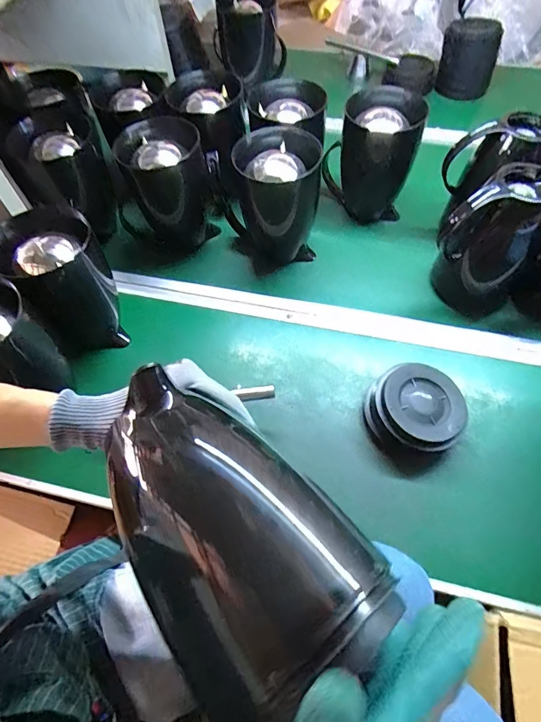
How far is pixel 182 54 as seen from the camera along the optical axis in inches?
40.12

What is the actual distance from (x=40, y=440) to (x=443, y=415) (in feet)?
1.509

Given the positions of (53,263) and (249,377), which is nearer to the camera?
(53,263)

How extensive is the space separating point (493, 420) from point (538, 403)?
0.070 metres

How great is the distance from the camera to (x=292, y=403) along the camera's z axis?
585mm

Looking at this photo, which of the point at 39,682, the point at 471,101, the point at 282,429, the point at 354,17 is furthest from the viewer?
the point at 354,17

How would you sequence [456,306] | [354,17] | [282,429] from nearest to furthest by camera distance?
[282,429]
[456,306]
[354,17]

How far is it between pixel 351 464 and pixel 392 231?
468 mm

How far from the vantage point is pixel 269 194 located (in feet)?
2.006

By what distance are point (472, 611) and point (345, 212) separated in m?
0.711

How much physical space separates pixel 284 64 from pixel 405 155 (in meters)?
0.540

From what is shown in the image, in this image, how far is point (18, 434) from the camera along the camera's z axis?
32.3 centimetres

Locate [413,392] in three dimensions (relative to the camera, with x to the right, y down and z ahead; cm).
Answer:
(19.2, 4.2, 54.5)

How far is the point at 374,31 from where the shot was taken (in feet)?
5.026

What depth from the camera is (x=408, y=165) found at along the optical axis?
0.706 meters

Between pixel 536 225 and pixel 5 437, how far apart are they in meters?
0.661

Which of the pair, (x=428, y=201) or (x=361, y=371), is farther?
(x=428, y=201)

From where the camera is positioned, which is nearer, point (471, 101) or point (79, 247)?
point (79, 247)

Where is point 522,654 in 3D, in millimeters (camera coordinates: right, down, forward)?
(257, 299, 414)

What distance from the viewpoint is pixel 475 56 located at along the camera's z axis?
944 mm

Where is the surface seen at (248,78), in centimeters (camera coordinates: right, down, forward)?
(-5.0, -64.9, 93.5)

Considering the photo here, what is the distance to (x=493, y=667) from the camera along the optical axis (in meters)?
0.402

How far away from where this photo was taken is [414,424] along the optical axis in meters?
0.519
